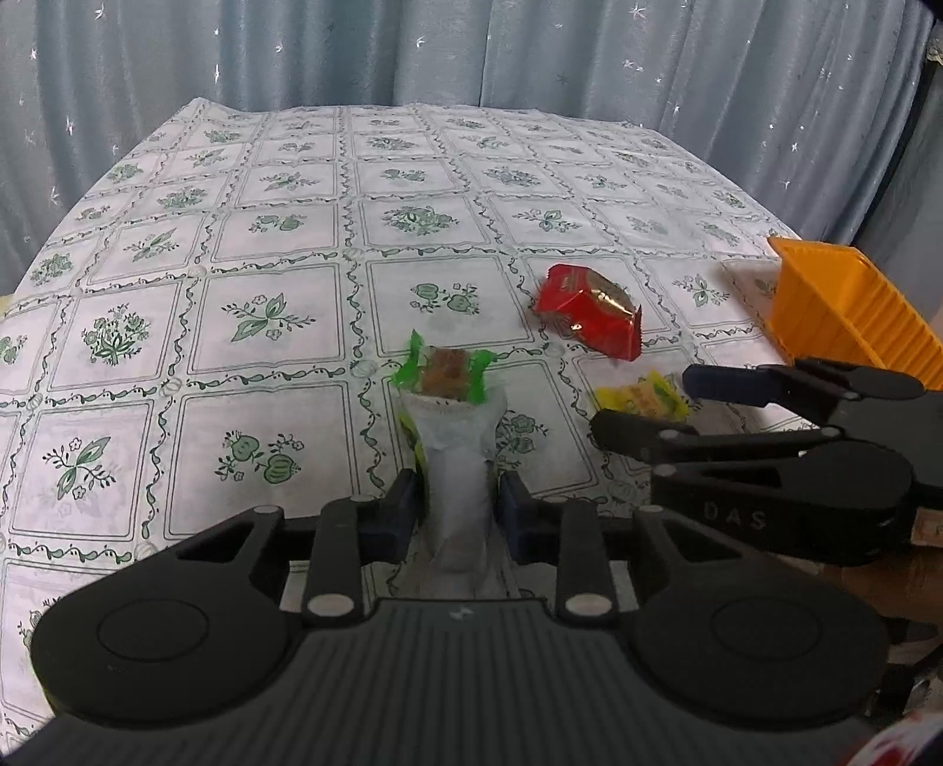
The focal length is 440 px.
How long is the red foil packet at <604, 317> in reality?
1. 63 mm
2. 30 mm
1
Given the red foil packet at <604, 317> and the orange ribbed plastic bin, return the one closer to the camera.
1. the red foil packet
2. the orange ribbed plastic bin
1
